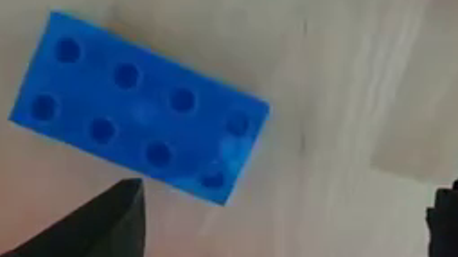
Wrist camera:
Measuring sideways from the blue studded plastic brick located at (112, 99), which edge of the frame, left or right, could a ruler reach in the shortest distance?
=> Left.
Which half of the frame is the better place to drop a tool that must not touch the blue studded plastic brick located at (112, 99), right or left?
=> Right.
